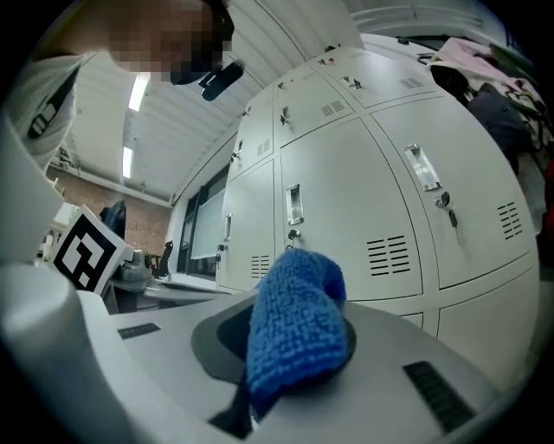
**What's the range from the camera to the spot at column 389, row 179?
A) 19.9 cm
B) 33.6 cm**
A

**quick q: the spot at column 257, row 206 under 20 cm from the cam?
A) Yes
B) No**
B

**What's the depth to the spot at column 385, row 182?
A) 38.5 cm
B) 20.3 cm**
B

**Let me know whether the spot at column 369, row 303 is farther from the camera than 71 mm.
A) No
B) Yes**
B

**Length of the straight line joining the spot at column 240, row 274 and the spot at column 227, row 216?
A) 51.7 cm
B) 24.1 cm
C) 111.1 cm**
B

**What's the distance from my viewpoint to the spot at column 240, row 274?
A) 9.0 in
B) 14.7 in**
B

